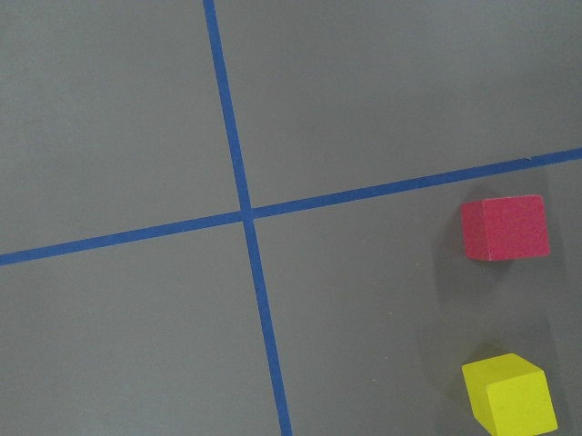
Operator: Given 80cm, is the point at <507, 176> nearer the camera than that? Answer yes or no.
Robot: yes
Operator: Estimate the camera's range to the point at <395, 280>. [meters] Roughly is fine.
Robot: 0.39m.
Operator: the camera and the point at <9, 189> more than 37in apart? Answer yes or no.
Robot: no
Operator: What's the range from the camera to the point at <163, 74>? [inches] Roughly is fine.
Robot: Around 15in.
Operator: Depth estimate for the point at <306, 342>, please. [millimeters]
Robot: 388mm from the camera.
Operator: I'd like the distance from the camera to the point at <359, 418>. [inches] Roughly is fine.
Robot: Roughly 15in from the viewpoint.
